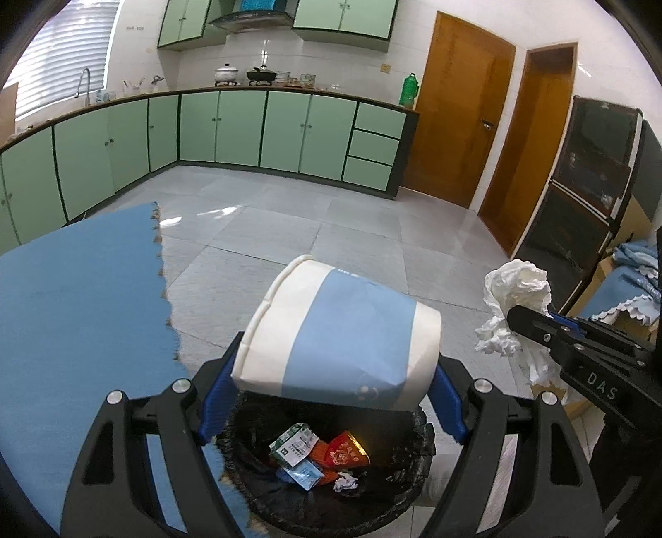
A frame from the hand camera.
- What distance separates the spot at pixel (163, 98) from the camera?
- 146.9 centimetres
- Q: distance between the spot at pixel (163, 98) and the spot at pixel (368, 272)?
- 228.5 centimetres
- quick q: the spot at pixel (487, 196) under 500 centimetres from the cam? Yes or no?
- yes
